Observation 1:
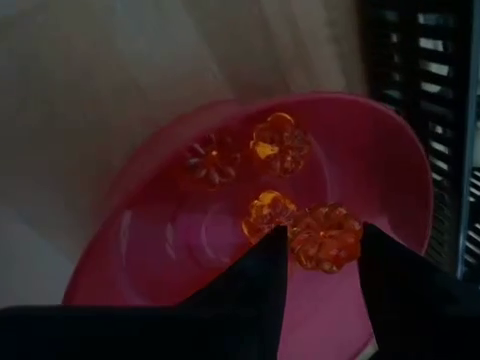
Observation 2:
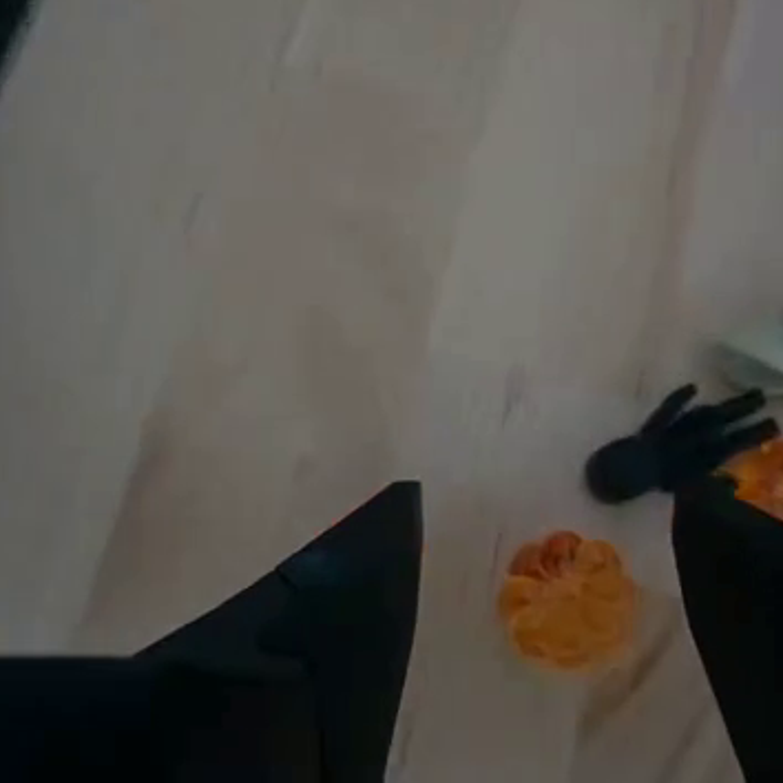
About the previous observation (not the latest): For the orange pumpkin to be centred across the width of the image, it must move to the left.
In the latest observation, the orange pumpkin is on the right.
